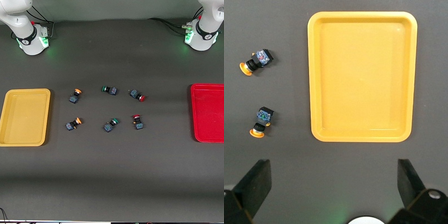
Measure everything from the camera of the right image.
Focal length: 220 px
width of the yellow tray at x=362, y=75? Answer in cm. 26.8 centimetres
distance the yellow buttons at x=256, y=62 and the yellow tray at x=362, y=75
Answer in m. About 0.273 metres.
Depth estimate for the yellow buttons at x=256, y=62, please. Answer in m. Close to 0.551 metres.
